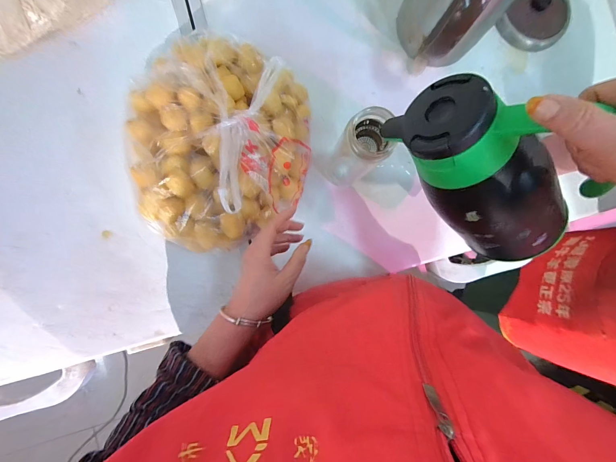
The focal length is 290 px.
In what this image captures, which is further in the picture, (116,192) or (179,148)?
(116,192)

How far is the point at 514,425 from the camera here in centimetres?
14.3

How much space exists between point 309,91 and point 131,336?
507mm

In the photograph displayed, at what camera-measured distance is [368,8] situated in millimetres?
530

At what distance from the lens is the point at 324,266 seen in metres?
0.50

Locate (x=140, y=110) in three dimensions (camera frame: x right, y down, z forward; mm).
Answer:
(-249, -179, 428)

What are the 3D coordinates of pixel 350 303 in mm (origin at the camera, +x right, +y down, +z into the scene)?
(40, 69, 274)

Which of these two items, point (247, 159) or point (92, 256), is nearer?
point (247, 159)

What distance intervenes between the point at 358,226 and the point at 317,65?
0.965 ft

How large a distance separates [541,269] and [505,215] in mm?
597

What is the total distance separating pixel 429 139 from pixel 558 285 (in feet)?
2.27

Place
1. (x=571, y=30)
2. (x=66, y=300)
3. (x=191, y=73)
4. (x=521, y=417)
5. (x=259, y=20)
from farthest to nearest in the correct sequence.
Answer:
1. (x=571, y=30)
2. (x=259, y=20)
3. (x=66, y=300)
4. (x=191, y=73)
5. (x=521, y=417)

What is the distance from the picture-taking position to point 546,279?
725 mm

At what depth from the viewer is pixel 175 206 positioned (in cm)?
41.4

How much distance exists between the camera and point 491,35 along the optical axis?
1.839 ft

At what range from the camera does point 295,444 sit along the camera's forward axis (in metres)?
0.14

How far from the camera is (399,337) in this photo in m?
0.22

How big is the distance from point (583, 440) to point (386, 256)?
389 millimetres

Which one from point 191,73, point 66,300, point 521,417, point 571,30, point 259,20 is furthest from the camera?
point 571,30

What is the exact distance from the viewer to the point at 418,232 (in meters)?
0.51

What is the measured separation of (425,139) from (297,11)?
42.2 centimetres

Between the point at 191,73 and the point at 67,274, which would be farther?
the point at 67,274

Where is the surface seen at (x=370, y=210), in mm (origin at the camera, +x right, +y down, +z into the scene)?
(111, -37, 516)
